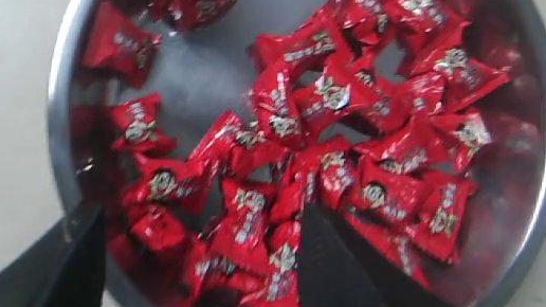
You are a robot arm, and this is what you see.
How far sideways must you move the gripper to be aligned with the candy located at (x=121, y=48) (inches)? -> 1.5 left
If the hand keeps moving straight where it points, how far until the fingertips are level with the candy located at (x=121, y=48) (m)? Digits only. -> 0.127
